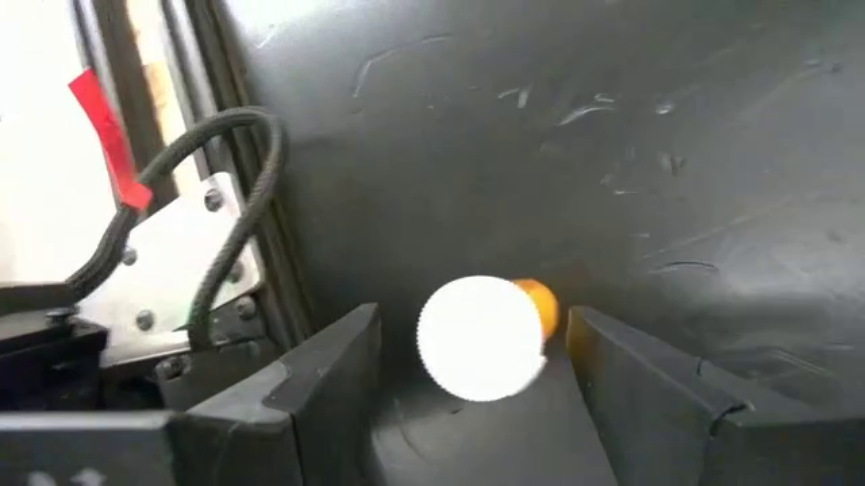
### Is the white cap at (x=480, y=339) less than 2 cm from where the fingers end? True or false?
true

